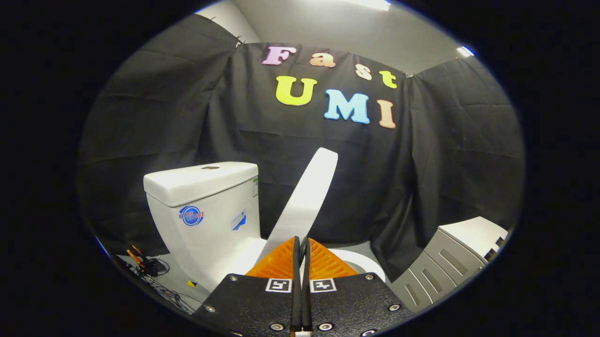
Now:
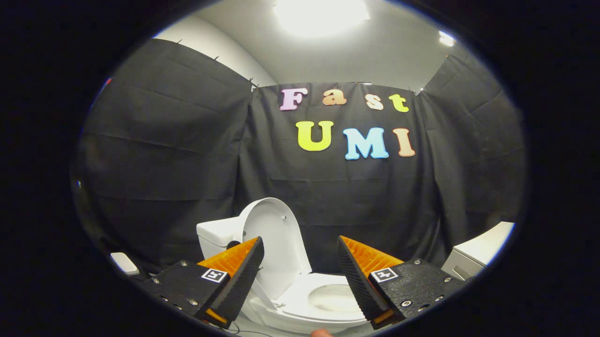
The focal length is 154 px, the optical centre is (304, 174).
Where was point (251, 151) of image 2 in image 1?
[223, 101]
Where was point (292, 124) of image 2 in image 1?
[273, 78]
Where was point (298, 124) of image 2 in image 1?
[279, 78]
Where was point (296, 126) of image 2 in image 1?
[277, 80]
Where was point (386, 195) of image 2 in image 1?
[360, 162]
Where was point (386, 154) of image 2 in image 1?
[367, 120]
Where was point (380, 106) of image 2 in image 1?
[369, 77]
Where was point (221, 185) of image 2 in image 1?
[185, 136]
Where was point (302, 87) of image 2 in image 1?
[291, 47]
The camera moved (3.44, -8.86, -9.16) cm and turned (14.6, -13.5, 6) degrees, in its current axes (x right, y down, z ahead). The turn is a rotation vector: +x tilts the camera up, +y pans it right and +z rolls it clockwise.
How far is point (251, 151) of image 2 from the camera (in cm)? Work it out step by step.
Same point in image 1: (223, 101)
Lens distortion: too large to triangulate
Estimated depth ≈ 129.6 cm
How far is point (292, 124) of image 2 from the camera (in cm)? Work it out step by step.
Same point in image 1: (273, 78)
Lens distortion: too large to triangulate
Estimated depth ≈ 138.6 cm
